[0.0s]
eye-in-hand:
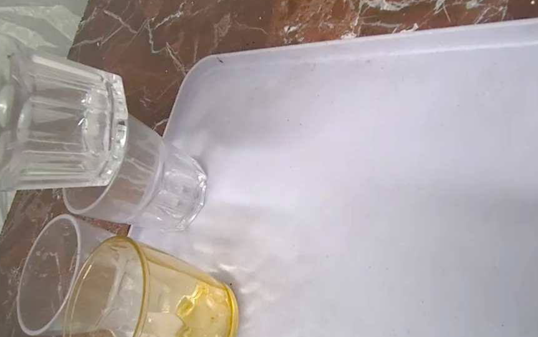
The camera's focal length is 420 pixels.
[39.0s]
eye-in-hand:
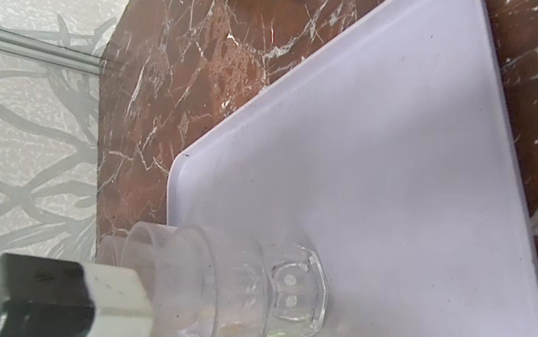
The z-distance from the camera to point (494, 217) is 7.7 inches.
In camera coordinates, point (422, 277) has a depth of 8.8 inches.
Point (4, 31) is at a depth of 34.1 inches.
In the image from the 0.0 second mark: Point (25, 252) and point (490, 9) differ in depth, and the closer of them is point (490, 9).
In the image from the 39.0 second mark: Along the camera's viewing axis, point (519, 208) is 7.0 inches out.
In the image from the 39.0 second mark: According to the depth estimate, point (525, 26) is 7.8 inches from the camera.
